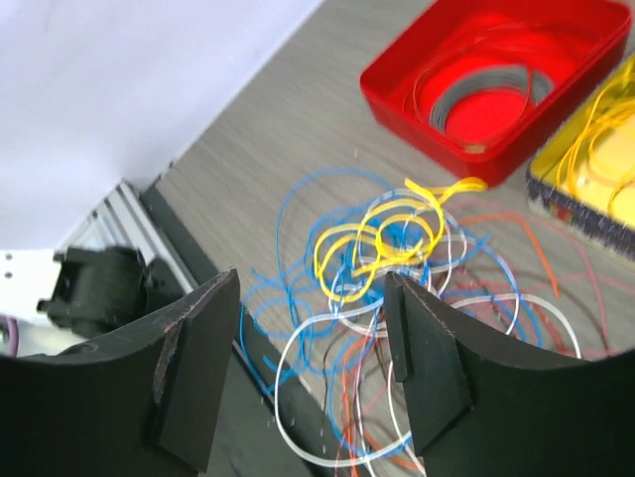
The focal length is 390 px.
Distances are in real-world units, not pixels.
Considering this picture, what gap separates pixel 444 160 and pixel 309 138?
191 millimetres

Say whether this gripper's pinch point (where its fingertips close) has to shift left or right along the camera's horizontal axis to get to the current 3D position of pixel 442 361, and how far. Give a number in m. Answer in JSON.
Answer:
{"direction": "right", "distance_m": 0.031}

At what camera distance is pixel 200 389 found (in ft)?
0.344

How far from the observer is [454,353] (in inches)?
3.19

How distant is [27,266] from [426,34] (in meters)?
0.470

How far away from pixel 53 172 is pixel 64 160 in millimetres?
26

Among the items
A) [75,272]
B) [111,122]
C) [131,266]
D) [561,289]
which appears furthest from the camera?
[111,122]

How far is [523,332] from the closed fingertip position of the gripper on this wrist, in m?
0.232

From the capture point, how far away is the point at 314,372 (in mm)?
369

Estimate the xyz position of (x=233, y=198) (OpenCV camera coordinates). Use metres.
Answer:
(-0.115, -0.053, 0.522)

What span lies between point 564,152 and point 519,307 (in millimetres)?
142

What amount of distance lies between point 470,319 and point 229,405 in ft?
1.168

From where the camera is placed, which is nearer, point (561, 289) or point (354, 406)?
point (561, 289)

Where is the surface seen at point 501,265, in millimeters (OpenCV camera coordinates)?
(157, 24, 332)

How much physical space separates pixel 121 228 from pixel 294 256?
33.2 cm

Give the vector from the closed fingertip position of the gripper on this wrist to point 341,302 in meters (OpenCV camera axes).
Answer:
(0.025, 0.045, 0.230)

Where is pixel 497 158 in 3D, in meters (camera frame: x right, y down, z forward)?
(0.152, -0.068, 0.328)

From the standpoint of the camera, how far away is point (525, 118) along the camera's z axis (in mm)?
320

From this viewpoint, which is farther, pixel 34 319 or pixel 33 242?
pixel 33 242

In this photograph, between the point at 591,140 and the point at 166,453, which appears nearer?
the point at 166,453

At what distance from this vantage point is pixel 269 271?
1.454 feet

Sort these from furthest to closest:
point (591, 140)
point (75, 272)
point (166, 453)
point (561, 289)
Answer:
point (75, 272)
point (591, 140)
point (561, 289)
point (166, 453)

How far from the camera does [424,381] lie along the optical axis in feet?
0.342

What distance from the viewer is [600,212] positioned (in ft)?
0.871

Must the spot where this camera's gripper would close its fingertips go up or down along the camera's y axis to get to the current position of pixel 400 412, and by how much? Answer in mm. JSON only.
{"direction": "down", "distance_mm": 127}

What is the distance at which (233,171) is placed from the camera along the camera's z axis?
0.544m

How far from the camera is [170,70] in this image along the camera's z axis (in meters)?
0.603
